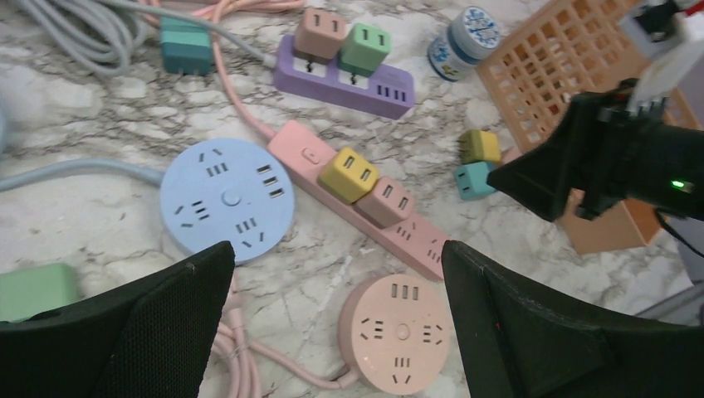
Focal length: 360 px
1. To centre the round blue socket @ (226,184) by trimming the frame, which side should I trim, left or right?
right
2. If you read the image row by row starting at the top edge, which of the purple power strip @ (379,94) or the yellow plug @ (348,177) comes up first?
the purple power strip
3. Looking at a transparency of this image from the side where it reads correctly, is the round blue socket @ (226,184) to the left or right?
left
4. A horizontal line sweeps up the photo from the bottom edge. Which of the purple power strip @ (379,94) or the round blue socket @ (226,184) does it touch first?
the round blue socket
